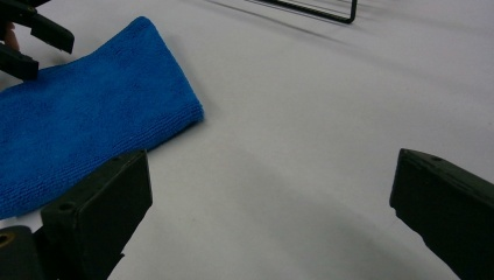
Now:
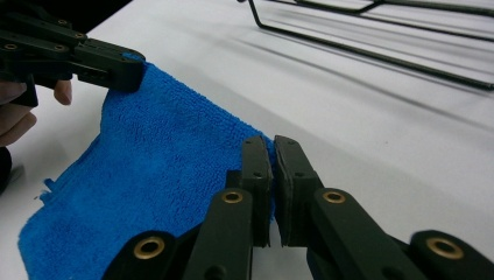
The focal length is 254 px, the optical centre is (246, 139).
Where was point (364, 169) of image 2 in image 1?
[264, 65]
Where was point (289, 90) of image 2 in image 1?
[227, 27]
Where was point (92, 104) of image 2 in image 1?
hidden
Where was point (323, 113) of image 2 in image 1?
[247, 38]
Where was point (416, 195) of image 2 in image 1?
[291, 75]
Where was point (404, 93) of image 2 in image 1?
[301, 26]
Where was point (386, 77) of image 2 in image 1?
[292, 18]
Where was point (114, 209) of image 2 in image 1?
[86, 93]
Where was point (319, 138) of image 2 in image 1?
[241, 51]
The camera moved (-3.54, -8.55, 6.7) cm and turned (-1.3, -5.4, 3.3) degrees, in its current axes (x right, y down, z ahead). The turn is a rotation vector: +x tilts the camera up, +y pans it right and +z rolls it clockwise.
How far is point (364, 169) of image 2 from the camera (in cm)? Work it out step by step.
In image 1: (264, 65)
Lens distortion: small
Without the rotation = (264, 65) rotated by (1.3, 5.4, -3.3) degrees = (284, 56)
Parallax in y = 56 - 169 = -113 px
Pixels from centre = 56 - 139 = -83 px
Depth = (focal length · move down - pixels from centre · move ahead) / parallax = (254 · (-8.55) - (-83) · 6.7) / (-113) = (-2171.7 - (-556.1)) / (-113) = -1615.6 / (-113) = 14.3 cm
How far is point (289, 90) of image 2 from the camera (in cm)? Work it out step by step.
In image 1: (227, 27)
Lens distortion: small
Without the rotation = (227, 27) rotated by (1.3, 5.4, -3.3) degrees = (244, 21)
Parallax in y = 21 - 90 = -69 px
Pixels from centre = 21 - 139 = -118 px
Depth = (focal length · move down - pixels from centre · move ahead) / parallax = (254 · (-8.55) - (-118) · 6.7) / (-69) = (-2171.7 - (-790.6)) / (-69) = -1381.1 / (-69) = 20.0 cm
